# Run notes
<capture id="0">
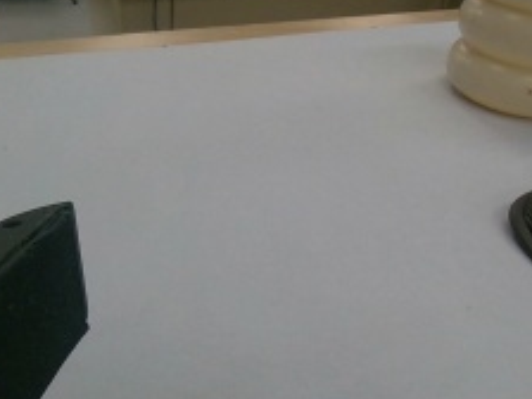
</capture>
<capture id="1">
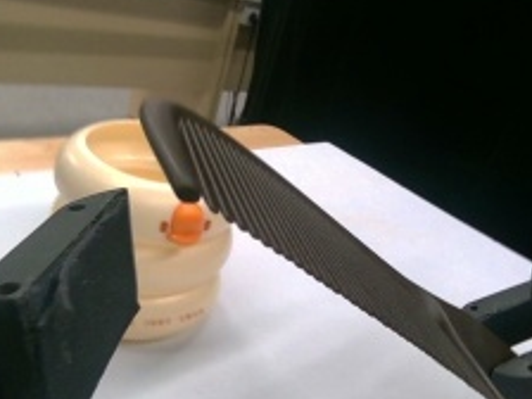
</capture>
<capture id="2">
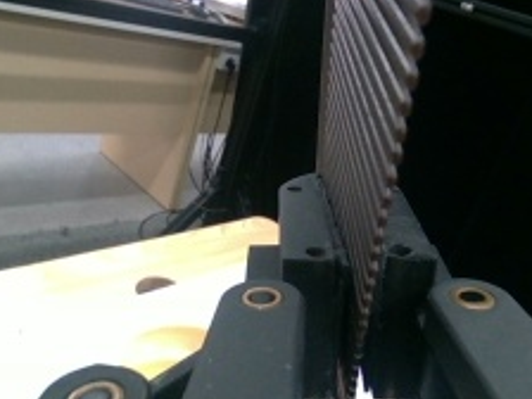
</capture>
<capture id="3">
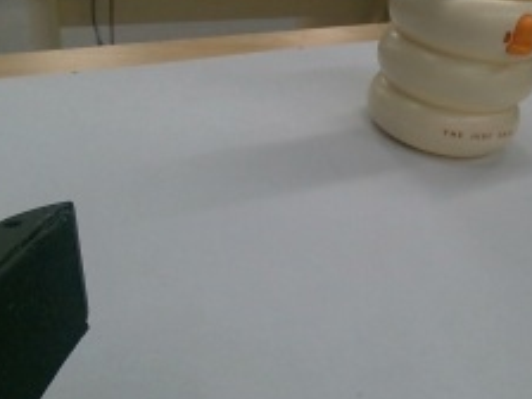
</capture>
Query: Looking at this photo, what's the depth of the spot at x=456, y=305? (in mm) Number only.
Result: 226
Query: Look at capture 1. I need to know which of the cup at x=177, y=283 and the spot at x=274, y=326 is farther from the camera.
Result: spot at x=274, y=326
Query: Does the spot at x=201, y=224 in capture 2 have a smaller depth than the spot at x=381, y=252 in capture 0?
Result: No.
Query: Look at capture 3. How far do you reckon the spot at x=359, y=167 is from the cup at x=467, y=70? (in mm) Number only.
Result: 83
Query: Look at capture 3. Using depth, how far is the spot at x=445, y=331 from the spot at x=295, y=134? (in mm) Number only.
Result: 171
